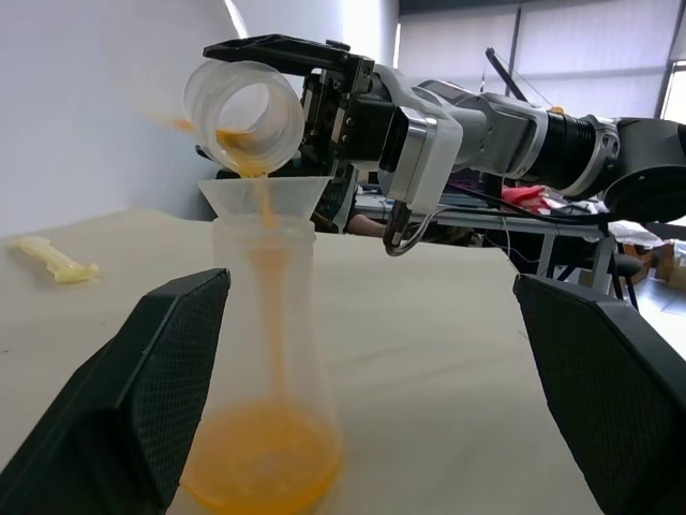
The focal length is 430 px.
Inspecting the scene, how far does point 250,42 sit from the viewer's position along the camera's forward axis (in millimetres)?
187

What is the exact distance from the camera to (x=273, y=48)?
192 mm

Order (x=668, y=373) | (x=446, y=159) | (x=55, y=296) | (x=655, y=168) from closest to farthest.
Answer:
(x=668, y=373)
(x=446, y=159)
(x=655, y=168)
(x=55, y=296)

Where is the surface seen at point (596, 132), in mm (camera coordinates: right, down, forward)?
(181, -90, 295)

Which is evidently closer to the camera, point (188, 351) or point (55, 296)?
point (188, 351)

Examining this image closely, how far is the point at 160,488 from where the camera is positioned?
0.065 m

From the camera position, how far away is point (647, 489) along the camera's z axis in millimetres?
61

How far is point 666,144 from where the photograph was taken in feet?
0.938

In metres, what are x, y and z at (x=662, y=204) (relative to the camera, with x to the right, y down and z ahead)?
(0.228, -0.039, 0.294)

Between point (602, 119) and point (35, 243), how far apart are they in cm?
66.4

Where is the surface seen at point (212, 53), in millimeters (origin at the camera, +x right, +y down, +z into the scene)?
(-56, -90, 183)

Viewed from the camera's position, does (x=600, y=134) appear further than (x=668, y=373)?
Yes

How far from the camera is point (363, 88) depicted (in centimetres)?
21.0

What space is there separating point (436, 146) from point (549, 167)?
0.150 metres

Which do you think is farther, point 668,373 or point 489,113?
point 489,113

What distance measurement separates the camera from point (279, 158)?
0.601 ft

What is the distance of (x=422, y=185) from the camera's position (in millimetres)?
204

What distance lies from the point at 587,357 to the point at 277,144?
14.7cm

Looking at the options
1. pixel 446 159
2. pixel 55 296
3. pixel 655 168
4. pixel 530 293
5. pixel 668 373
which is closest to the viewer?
pixel 668 373

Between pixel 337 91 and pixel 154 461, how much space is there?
18.9cm

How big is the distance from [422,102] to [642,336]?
0.582 feet

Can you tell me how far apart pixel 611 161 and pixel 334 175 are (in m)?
0.208

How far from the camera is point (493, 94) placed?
0.288 metres
